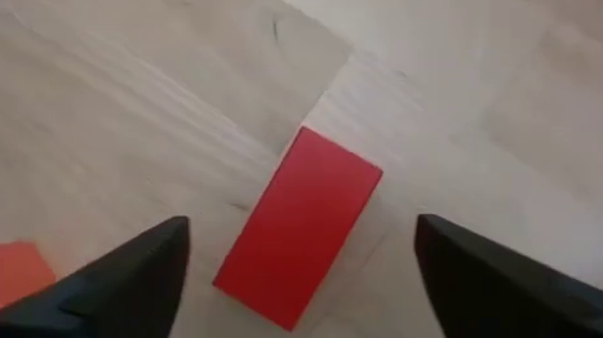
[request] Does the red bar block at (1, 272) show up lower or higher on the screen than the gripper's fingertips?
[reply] lower
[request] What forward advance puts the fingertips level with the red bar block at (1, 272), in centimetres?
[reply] 2.0cm
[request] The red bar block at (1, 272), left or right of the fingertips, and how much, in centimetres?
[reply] left: 9.7cm
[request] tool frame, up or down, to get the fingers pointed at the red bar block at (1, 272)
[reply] down
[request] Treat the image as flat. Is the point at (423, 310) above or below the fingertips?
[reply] below
